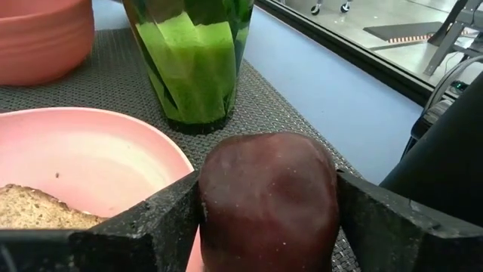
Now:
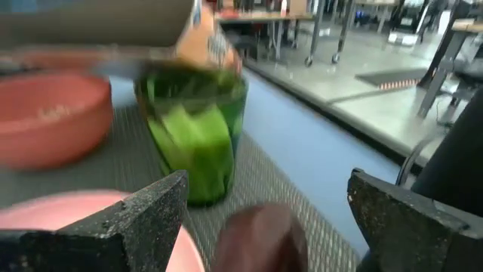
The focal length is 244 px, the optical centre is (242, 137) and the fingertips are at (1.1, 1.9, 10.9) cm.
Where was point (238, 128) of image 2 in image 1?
[243, 36]
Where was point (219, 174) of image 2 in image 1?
[219, 92]
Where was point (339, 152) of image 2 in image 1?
[353, 88]
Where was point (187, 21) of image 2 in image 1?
out of view
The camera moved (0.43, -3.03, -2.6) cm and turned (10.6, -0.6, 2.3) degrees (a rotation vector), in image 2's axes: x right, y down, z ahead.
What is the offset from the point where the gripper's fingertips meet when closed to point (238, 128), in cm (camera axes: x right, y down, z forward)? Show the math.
In image 1: (243, 36)
Lens distortion: small
Corrected for the turn = (243, 36) rotated by (-10.6, 0.6, -2.3) degrees = (242, 86)
Parallax in y = 86 - 128 = -42 px
Pixels from centre = 86 - 137 = -51 px
Depth = (focal length × move down - pixels from centre × move ahead) / parallax = (244 × (-3.03) - (-51) × (-2.6)) / (-42) = (-739.32 - 132.6) / (-42) = -871.92 / (-42) = 20.8 cm
Right of the camera = (x - centre x) × depth / focal length = (238 - 242) × 20.8 / 244 = -0.3 cm
Down from the camera = (y - centre y) × depth / focal length = (128 - 137) × 20.8 / 244 = -0.8 cm
Offset = (right, down, depth) - fingertips = (-0.3, -0.8, 20.8) - (1.1, 1.9, 10.9) = (-1.4, -2.7, 9.9) cm
Between the fingers? no
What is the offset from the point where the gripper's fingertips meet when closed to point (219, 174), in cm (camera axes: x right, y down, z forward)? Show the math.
In image 1: (219, 92)
Lens distortion: small
Corrected for the turn = (219, 92) rotated by (-10.6, 0.6, -2.3) degrees = (221, 139)
Parallax in y = 139 - 174 = -35 px
Pixels from centre = 139 - 137 = 2 px
Depth = (focal length × move down - pixels from centre × move ahead) / parallax = (244 × (-3.03) - 2 × (-2.6)) / (-35) = (-739.32 - (-5.2)) / (-35) = -734.12 / (-35) = 21.0 cm
Right of the camera = (x - centre x) × depth / focal length = (219 - 242) × 21.0 / 244 = -2.0 cm
Down from the camera = (y - centre y) × depth / focal length = (174 - 137) × 21.0 / 244 = 3.2 cm
Offset = (right, down, depth) - fingertips = (-2.0, 3.2, 21.0) - (1.1, 1.9, 10.9) = (-3.1, 1.3, 10.1) cm
Between the fingers? no
